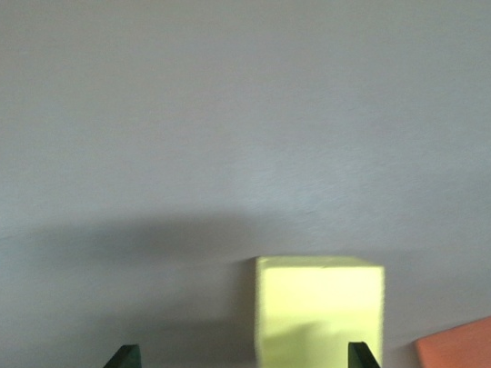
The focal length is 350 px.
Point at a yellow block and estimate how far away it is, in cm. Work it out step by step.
Position in the image: (319, 304)
Endpoints: (258, 316), (382, 318)
Size in pixels = sqrt((382 - 258)^2 + (318 - 316)^2) = 124 px
True size: about 6.4 cm
Depth = focal length * true size / size in pixels = 350 * 6.4 / 124 = 18.1 cm
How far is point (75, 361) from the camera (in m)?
0.23
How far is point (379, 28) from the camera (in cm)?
24.1
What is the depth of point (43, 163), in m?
0.23
